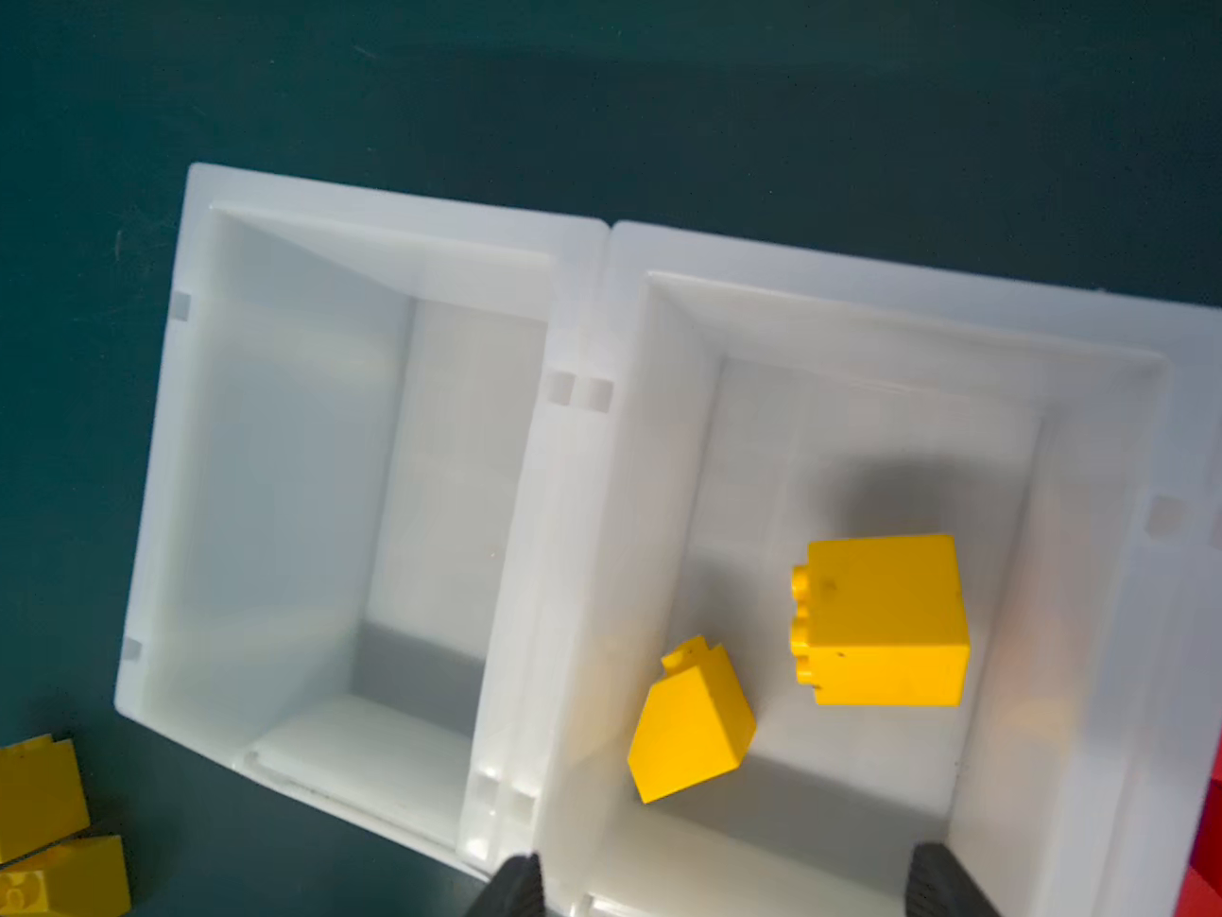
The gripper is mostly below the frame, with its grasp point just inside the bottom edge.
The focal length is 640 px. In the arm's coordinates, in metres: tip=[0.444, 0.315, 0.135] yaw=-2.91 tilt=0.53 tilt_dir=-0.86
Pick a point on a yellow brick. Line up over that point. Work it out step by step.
Yellow brick: pixel (883, 624)
Where the gripper would land: (785, 692)
Offset right in the picture ≈ 0.029 m
Offset up in the picture ≈ 0.027 m
Picture right, in the arm's axes = (cos(yaw), sin(yaw)) = (cos(-2.91), sin(-2.91)) = (-0.973, -0.230)
Picture up, in the arm's axes = (-sin(yaw), cos(yaw)) = (0.230, -0.973)
Move = offset right * picture right + offset up * picture up = 0.029 * (-0.973, -0.230) + 0.027 * (0.230, -0.973) = (-0.022, -0.033) m
Goal = tip + move = (0.444, 0.315) + (-0.022, -0.033) = (0.422, 0.282) m
Distance to move = sqrt((-0.022)^2 + (-0.033)^2) = 0.040 m
Lined up before the move (within 0.02 m)? 0.040 >= 0.02, so no
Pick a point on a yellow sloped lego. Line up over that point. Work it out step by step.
Yellow sloped lego: pixel (8, 793)
Where the gripper would land: (785, 692)
Offset right in the picture ≈ -0.323 m
Offset up in the picture ≈ -0.055 m
Picture right, in the arm's axes = (cos(yaw), sin(yaw)) = (cos(-2.91), sin(-2.91)) = (-0.973, -0.230)
Picture up, in the arm's axes = (-sin(yaw), cos(yaw)) = (0.230, -0.973)
Move = offset right * picture right + offset up * picture up = -0.323 * (-0.973, -0.230) + (-0.055) * (0.230, -0.973) = (0.302, 0.128) m
Goal = tip + move = (0.444, 0.315) + (0.302, 0.128) = (0.746, 0.443) m
Distance to move = sqrt(0.302^2 + 0.128^2) = 0.328 m
Lined up before the move (within 0.02 m)? 0.328 >= 0.02, so no
